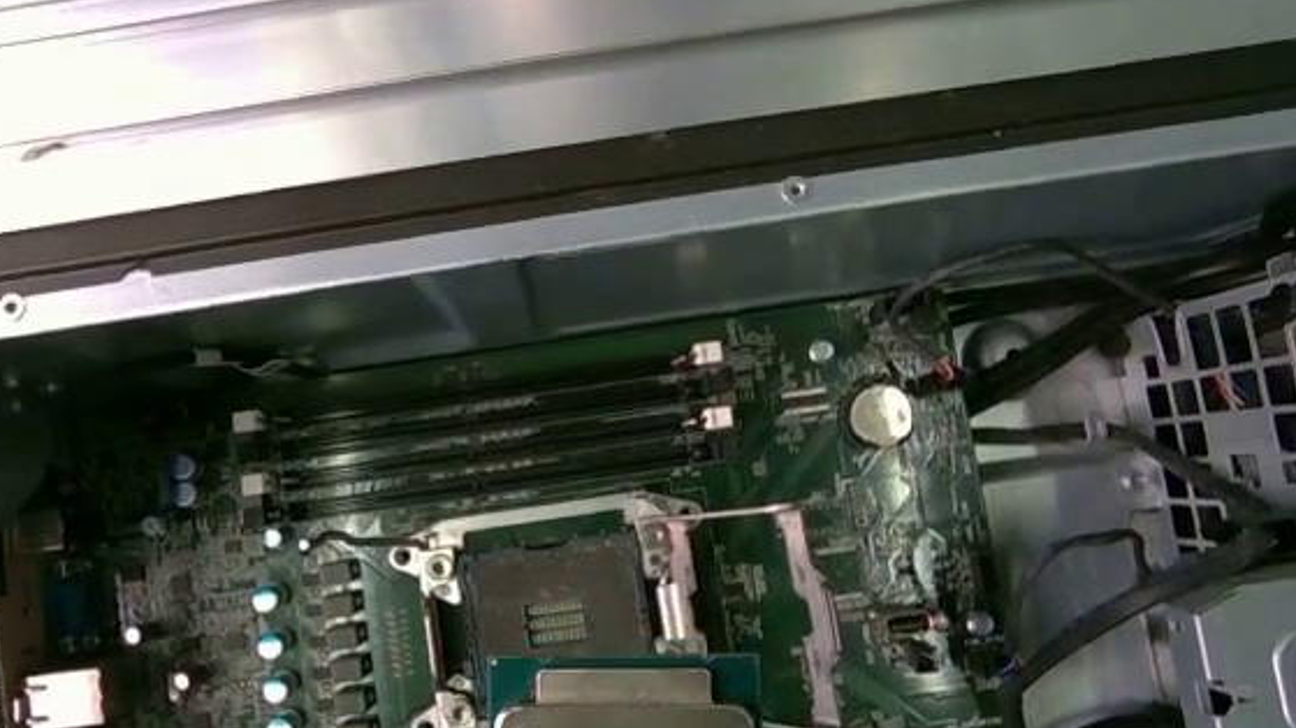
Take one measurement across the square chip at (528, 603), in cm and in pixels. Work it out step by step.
True size ≈ 5.8 cm
Endpoints: (464, 609), (644, 593)
Size in pixels = sqrt((644 - 464)^2 + (609 - 593)^2) = 181 px
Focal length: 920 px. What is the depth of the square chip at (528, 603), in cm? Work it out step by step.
Depth = focal length * true size / size in pixels = 920 * 5.8 / 181 = 29.5 cm
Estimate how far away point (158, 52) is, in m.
0.344
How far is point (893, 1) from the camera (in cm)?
33.5
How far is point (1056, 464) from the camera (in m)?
0.312
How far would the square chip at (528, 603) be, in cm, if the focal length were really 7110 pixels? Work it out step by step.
Depth = focal length * true size / size in pixels = 7110 * 5.8 / 181 = 227.8 cm
